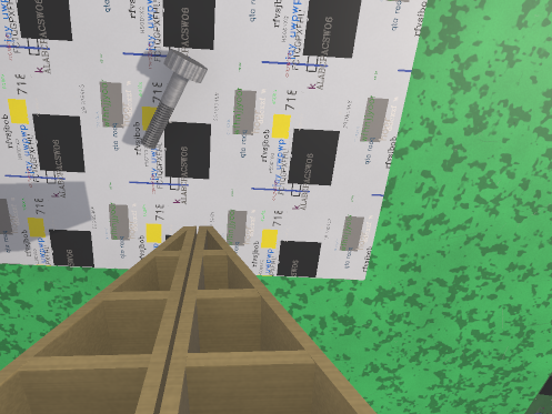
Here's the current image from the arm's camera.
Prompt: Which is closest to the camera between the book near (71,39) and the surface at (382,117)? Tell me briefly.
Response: The book near (71,39) sits closer.

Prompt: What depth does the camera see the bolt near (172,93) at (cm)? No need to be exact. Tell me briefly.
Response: Close to 12 centimeters.

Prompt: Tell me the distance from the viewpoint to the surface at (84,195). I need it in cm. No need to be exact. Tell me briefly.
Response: The depth is 14 centimeters.

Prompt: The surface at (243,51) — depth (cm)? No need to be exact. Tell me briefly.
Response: 12 centimeters or so.

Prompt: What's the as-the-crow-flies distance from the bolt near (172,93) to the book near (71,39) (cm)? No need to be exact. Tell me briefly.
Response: About 4 centimeters apart.

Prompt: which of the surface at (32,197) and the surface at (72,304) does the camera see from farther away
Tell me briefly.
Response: The surface at (72,304) is deeper.

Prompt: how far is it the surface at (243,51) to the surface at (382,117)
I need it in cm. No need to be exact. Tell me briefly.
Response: It's about 6 centimeters.

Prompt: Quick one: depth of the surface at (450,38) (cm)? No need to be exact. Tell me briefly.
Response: Estimated at 15 centimeters.

